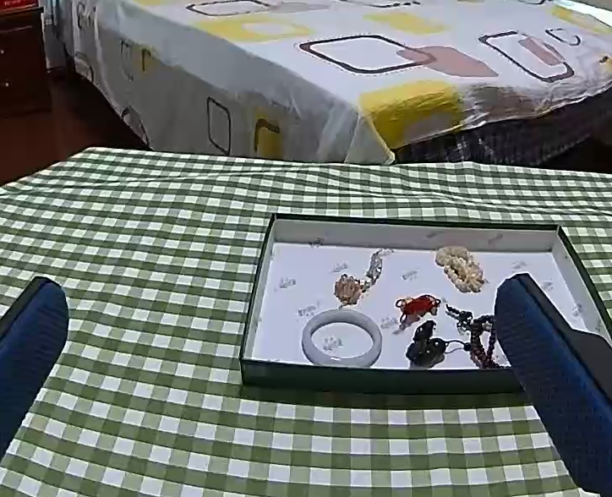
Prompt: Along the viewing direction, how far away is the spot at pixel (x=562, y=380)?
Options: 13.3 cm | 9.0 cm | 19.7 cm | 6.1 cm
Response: 9.0 cm

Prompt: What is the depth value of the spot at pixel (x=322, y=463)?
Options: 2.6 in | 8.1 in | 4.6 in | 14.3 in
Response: 14.3 in

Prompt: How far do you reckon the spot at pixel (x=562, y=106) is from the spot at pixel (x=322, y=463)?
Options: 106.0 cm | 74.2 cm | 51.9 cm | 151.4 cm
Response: 106.0 cm

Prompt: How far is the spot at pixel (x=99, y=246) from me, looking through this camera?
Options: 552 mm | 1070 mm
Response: 552 mm

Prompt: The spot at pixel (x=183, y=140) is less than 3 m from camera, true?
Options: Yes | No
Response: Yes

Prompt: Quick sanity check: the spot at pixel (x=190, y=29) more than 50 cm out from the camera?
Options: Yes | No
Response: Yes

